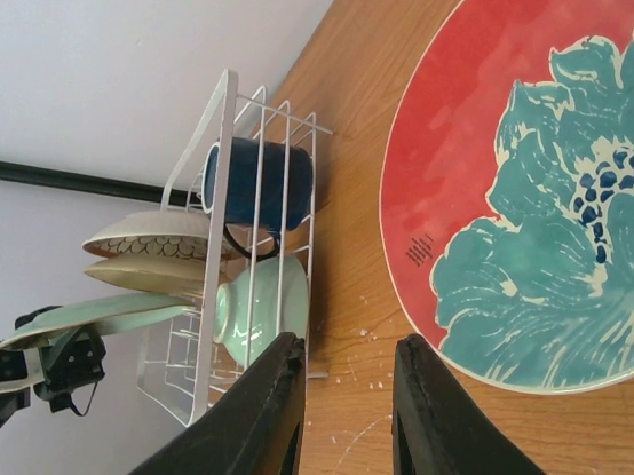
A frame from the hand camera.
> Lowering the maximum range of a depth filter until one of the dark blue mug @ (245,149) or the teal flower @ (585,280) is dropped, which goes first?
the dark blue mug
> With one ping from a sonar on the camera, would it pick up the echo off the dark blue mug @ (245,149) before the one off the teal flower @ (585,280)?
no
> Looking from the camera, should the label 'the dark blue mug @ (245,149) is on the left of the teal flower @ (585,280)' be rejected?
no
> Which direction, right or left, do you sweep the teal flower @ (585,280) to get it closer to the gripper, as the camera sees it?
left
